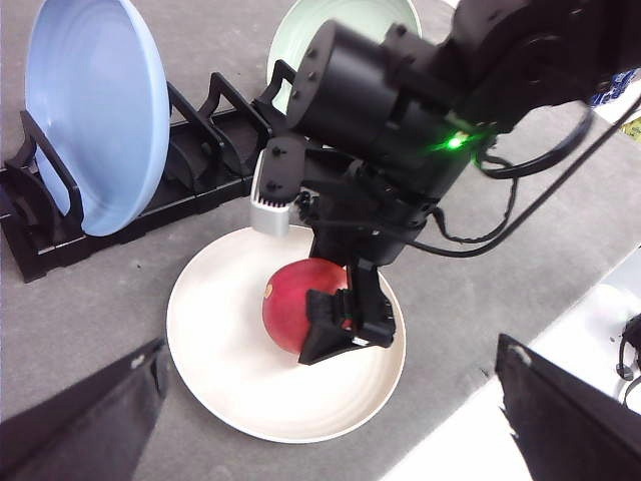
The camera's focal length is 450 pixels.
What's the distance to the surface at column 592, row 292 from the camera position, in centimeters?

54.8 centimeters

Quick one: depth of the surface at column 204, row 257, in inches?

16.0 inches

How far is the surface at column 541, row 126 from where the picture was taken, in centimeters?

77.7 centimeters

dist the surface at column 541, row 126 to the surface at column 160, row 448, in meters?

0.739 meters

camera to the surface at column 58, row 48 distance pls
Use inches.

16.0 inches

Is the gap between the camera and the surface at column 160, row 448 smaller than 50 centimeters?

yes

